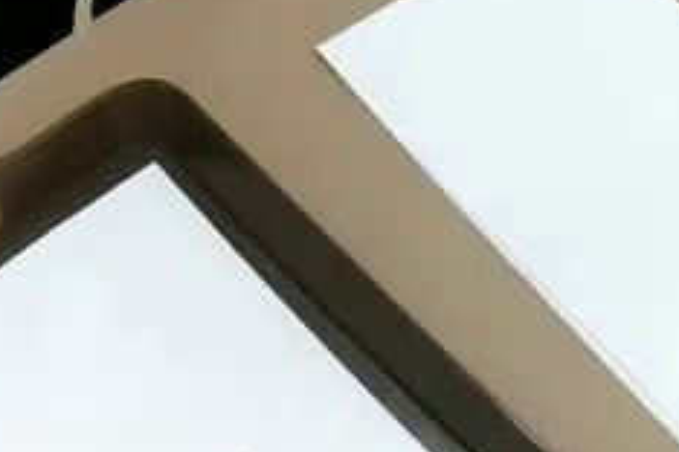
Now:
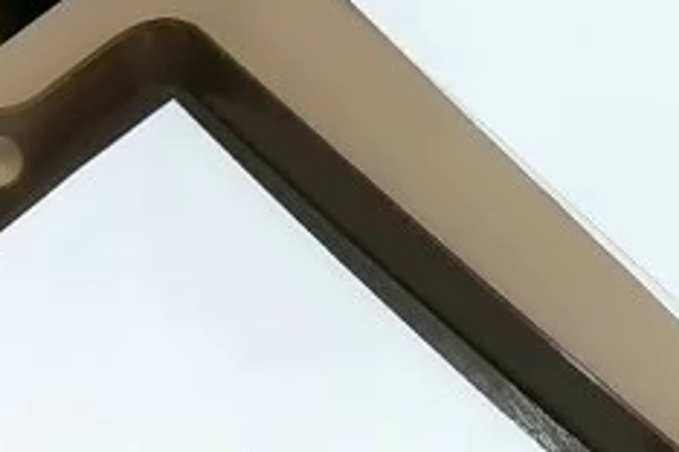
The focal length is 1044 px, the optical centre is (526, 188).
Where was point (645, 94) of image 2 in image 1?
[625, 183]
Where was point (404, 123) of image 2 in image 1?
[386, 200]
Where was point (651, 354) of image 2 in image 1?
[620, 445]
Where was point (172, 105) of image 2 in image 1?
[153, 168]
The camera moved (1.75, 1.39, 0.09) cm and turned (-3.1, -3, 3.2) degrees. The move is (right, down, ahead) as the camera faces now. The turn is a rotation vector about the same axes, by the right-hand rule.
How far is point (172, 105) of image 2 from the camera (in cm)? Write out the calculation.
Match in image 1: (153, 168)
Lens distortion: too large to triangulate
Depth by eye ≈ 48.8 cm
